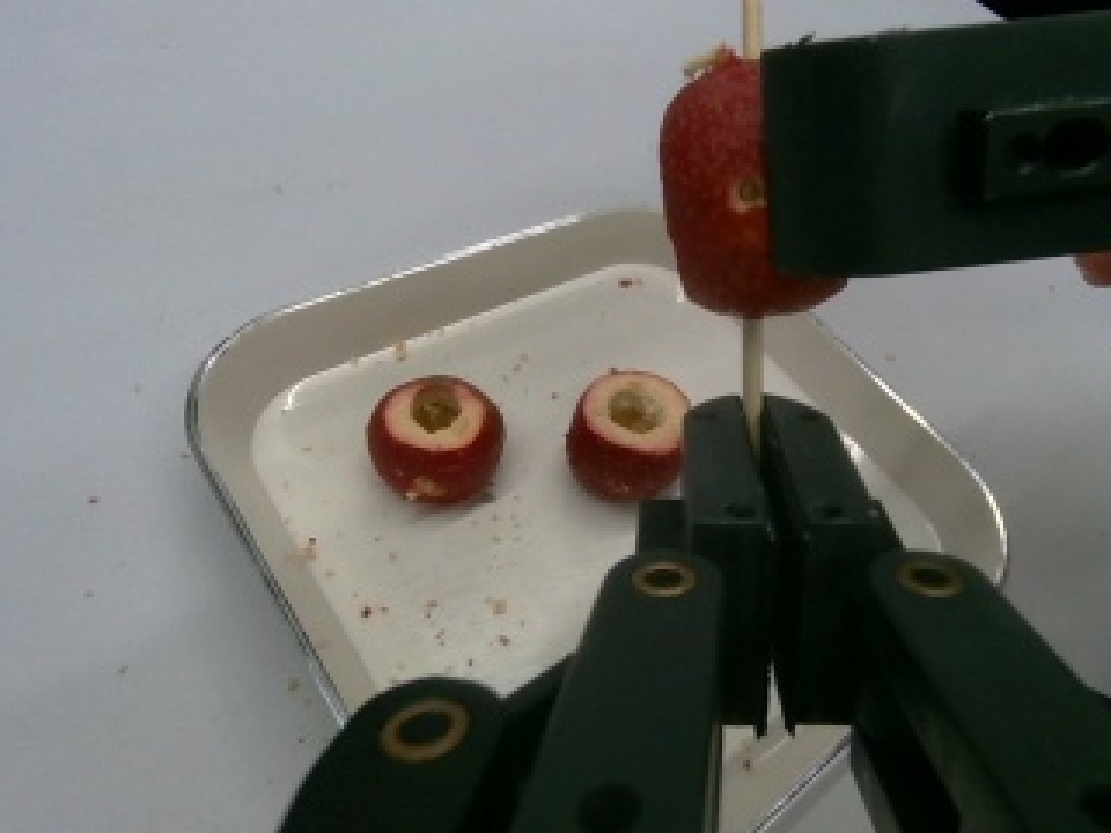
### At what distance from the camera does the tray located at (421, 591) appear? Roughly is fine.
16 cm.

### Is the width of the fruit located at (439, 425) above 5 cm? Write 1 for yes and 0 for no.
0

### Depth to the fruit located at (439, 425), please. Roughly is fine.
17 cm.

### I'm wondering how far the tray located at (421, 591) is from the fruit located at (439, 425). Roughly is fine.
4 cm.

